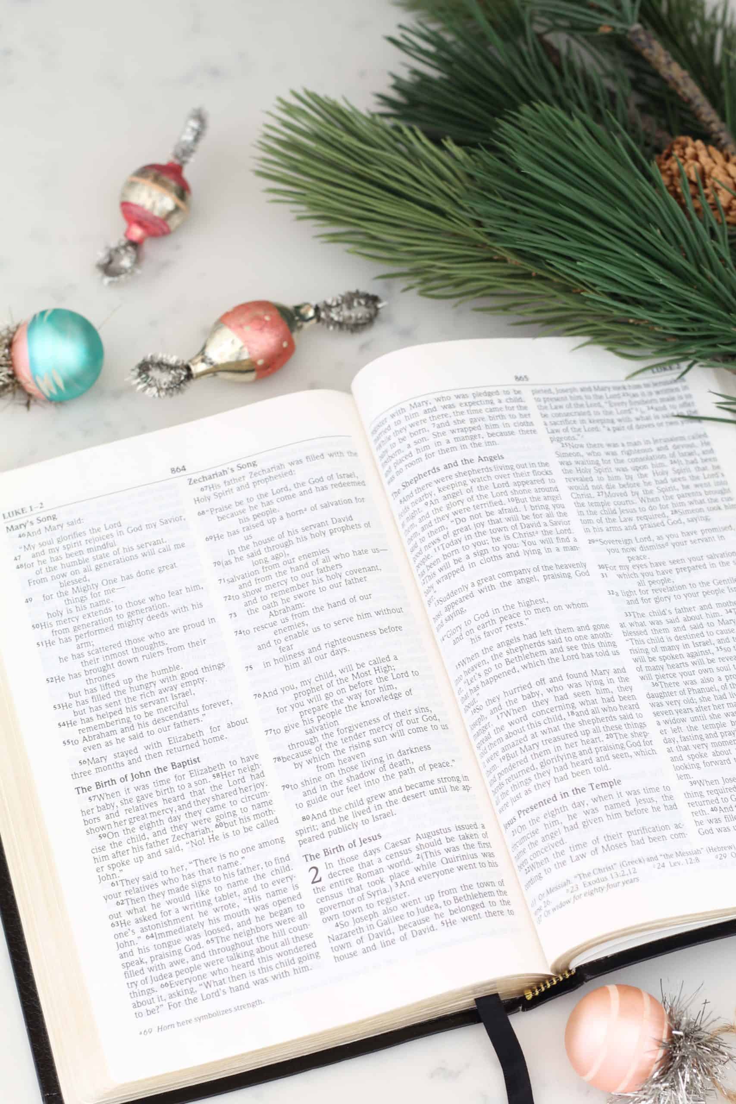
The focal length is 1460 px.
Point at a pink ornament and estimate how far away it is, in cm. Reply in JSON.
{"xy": [617, 1038], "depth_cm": 46.7}
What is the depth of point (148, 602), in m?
0.516
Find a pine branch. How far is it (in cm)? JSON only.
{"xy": [380, 193], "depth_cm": 55.3}
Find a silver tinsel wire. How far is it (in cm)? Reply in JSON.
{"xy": [349, 312], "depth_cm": 56.8}
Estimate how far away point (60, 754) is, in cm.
49.8
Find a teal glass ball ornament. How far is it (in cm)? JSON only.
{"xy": [56, 355], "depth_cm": 53.5}
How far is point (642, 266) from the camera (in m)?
0.525
